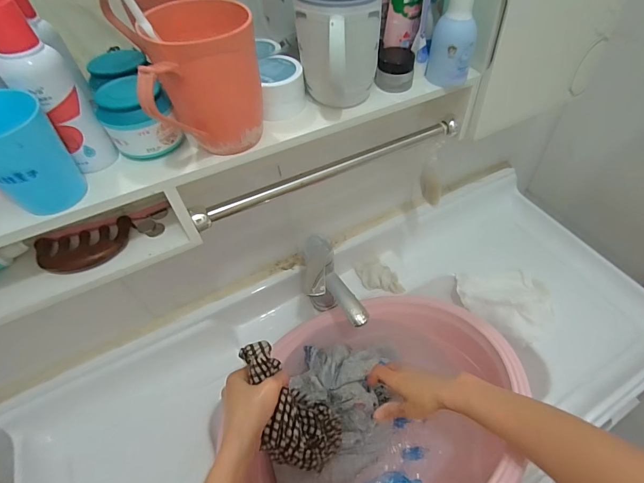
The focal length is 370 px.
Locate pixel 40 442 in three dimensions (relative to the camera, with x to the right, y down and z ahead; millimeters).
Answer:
(-408, 295, 582)

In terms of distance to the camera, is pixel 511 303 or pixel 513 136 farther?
pixel 513 136

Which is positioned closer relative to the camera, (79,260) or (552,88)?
(79,260)

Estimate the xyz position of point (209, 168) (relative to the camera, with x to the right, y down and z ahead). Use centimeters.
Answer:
(-10.6, -7.1, 36.9)

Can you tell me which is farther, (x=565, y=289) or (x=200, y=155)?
(x=565, y=289)

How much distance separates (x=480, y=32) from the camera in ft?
1.398

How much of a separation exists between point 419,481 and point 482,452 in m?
0.099

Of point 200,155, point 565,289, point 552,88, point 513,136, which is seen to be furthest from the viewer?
point 513,136

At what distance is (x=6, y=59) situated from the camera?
0.295 m

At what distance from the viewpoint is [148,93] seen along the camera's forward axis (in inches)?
10.86

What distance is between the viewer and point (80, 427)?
0.603 metres

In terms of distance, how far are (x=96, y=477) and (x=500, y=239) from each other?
2.737ft

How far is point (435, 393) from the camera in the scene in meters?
0.424

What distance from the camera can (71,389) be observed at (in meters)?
0.606

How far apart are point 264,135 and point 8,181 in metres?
0.206

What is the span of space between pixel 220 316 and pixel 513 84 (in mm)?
616

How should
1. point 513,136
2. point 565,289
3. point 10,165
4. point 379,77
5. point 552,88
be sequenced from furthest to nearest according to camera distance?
1. point 513,136
2. point 565,289
3. point 552,88
4. point 379,77
5. point 10,165

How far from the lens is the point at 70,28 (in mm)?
759

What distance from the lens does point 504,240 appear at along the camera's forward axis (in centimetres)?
78.7

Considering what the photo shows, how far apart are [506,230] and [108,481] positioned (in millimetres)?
841

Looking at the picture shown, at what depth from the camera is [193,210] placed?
419 millimetres

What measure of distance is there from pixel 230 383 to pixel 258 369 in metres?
0.039

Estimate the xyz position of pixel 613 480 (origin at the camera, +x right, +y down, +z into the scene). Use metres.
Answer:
(0.220, 0.180, 0.260)
